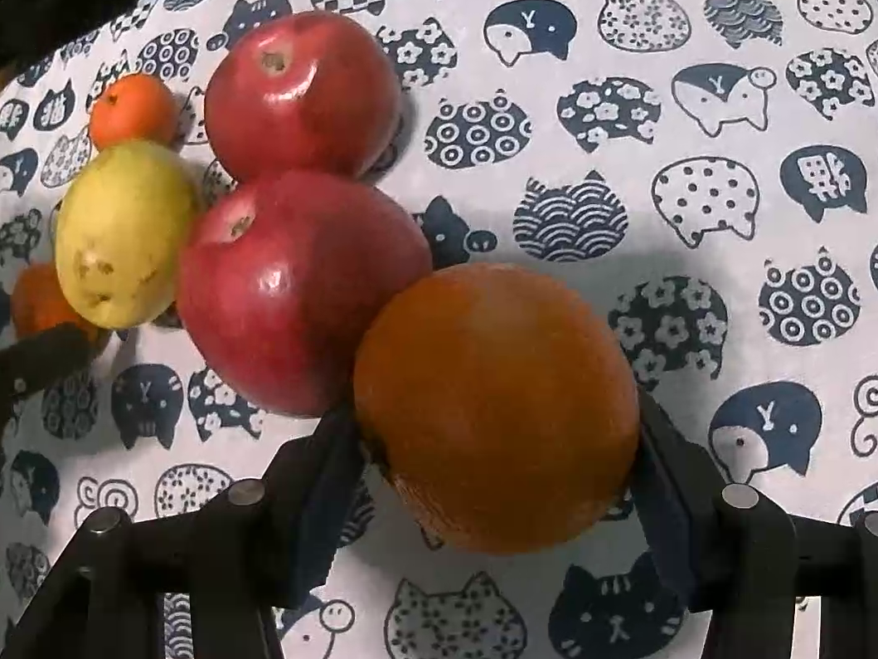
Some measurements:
Q: Looking at this photo, what's the depth of the yellow pear (inches)? Reply in plain English.
A: Somewhere near 5.6 in.
Q: Looking at this photo, what's the depth of the orange near x=493, y=391 (inches)? Reply in plain English.
A: Somewhere near 3.2 in.
Q: how wide would u say the orange near x=493, y=391 is
Use inches. Reply in plain English.
A: 2.0 in wide.
Q: How far apart, point to point, are the yellow pear near x=129, y=207 and the orange near x=493, y=391 (inches)? Reply in plain English.
A: About 5.6 in apart.
